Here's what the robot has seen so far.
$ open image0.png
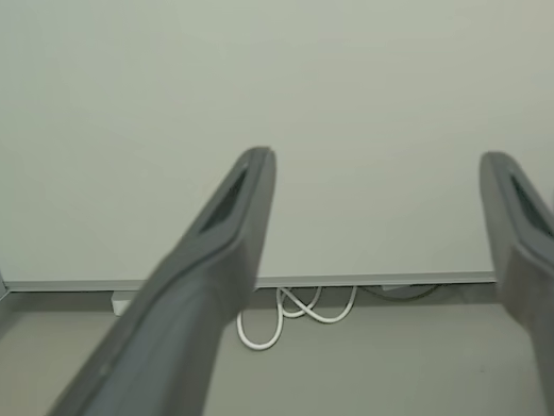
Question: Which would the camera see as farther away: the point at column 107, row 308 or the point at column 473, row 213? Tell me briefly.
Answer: The point at column 107, row 308, I'd say.

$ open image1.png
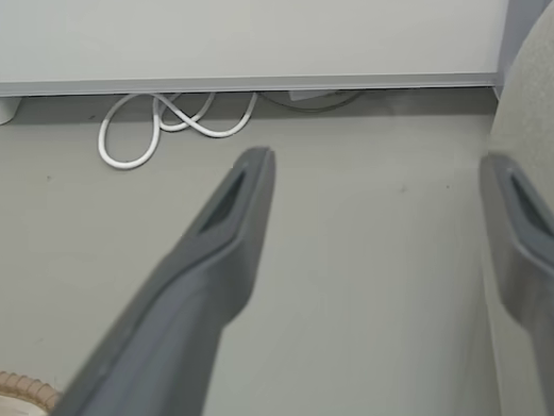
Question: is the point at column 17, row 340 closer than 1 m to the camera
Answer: Yes

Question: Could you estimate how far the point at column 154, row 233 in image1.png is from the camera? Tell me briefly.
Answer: Its depth is about 0.610 m.

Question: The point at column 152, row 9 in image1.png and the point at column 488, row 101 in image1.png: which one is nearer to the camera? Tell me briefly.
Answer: The point at column 152, row 9 in image1.png, it seems.

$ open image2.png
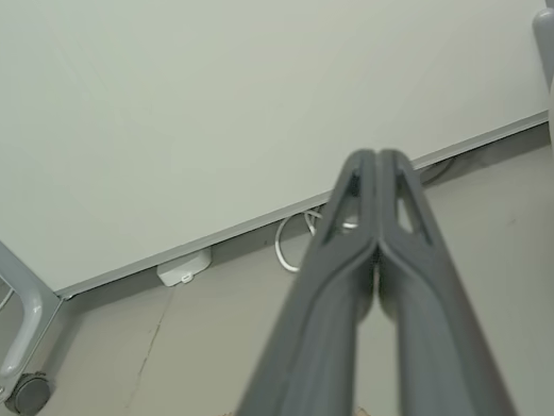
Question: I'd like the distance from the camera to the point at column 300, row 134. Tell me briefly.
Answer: Estimated at 0.802 m.

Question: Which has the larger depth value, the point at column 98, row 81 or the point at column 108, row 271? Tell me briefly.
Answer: the point at column 108, row 271

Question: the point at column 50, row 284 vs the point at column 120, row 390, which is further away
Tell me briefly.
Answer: The point at column 50, row 284 is the more distant one.

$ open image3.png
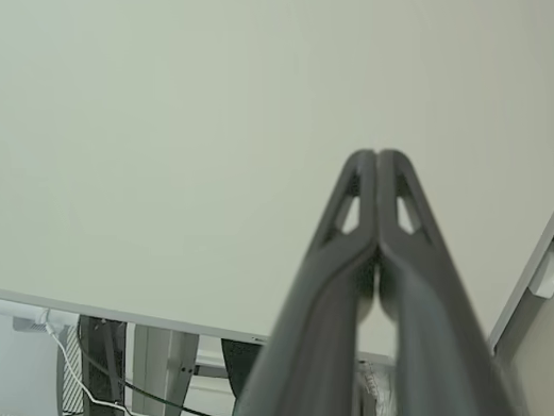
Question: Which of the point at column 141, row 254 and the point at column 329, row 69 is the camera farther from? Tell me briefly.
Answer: The point at column 141, row 254.

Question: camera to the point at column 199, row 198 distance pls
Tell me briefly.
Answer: Somewhere near 0.869 m.

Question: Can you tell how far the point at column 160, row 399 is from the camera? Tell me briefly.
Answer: Its depth is about 1.328 m.

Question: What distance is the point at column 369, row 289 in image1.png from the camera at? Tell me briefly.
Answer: Maybe 0.522 m.

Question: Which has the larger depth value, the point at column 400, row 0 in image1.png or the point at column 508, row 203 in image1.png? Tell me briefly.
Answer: I think the point at column 400, row 0 in image1.png.

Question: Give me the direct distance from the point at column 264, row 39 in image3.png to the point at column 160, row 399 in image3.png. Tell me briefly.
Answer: Best guess: 0.941 m.

